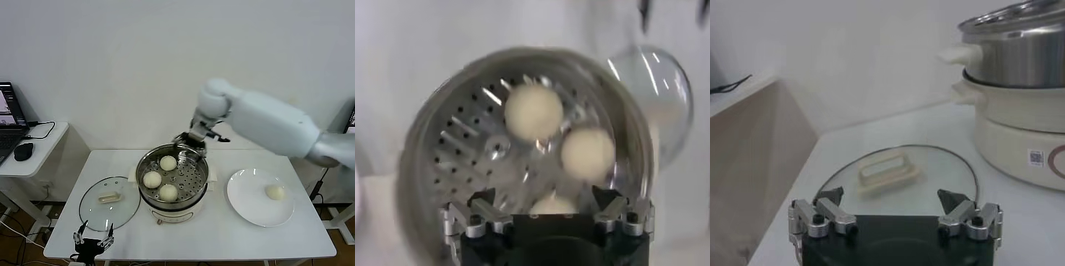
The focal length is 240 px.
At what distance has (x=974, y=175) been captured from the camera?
0.391 metres

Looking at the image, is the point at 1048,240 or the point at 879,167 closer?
the point at 1048,240

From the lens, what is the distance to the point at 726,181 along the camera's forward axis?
834 millimetres

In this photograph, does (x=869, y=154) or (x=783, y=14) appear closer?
(x=869, y=154)

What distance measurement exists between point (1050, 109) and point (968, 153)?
7.63 inches

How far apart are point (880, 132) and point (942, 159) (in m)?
0.224

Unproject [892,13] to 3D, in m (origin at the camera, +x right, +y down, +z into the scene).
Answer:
(0.012, -0.302, 0.605)

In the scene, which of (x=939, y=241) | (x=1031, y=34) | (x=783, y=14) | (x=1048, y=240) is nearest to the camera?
(x=939, y=241)

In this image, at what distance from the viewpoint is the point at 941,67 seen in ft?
2.163

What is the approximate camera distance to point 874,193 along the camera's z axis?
1.370ft

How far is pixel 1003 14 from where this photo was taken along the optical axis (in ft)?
1.381

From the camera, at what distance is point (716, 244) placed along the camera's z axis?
3.208ft

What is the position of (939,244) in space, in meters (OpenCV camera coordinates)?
(0.030, 0.064, 0.138)

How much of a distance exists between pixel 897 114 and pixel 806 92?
10.75 inches

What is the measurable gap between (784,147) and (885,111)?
1.159 ft

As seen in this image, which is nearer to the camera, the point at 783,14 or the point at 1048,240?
the point at 1048,240

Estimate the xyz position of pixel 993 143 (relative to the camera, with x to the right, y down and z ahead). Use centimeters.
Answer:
(15.9, 1.7, 36.3)

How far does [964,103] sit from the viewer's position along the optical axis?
0.351 m

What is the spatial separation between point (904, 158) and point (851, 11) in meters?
0.424

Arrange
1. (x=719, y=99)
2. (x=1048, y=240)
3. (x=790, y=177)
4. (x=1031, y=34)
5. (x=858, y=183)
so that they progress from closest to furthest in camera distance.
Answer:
(x=1031, y=34)
(x=1048, y=240)
(x=858, y=183)
(x=719, y=99)
(x=790, y=177)

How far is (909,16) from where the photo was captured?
1.994ft

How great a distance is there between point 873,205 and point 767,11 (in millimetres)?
560

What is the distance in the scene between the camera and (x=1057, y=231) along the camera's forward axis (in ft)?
0.898
